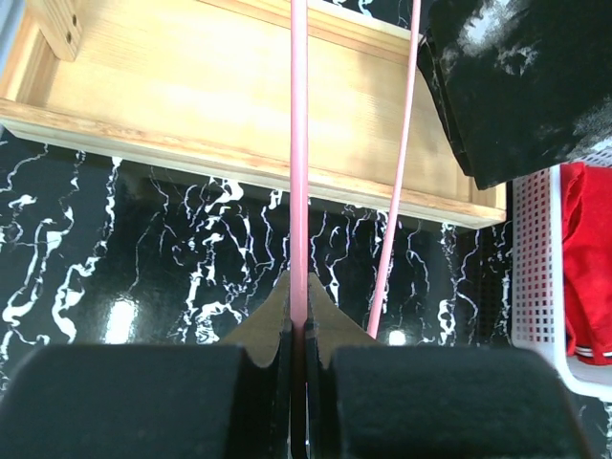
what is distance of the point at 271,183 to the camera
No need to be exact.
43 cm
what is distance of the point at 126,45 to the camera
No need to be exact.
42 cm
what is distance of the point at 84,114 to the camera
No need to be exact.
40 cm
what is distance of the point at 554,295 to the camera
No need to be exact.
41 cm
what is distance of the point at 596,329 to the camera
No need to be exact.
46 cm
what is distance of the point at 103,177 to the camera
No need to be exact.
40 cm
